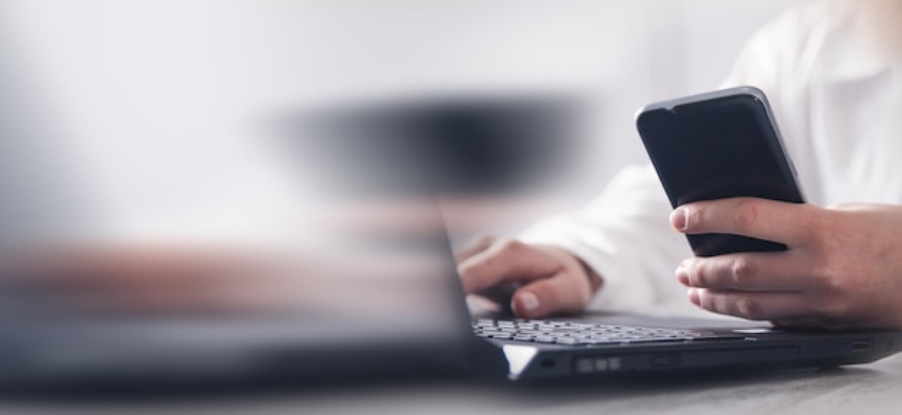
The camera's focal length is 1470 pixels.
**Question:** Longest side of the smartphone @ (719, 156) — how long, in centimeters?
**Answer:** Approx. 15.5 cm

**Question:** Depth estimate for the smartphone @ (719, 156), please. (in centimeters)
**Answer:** Approx. 121.1 cm

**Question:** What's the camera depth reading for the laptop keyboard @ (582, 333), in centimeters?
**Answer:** Approx. 114.2 cm

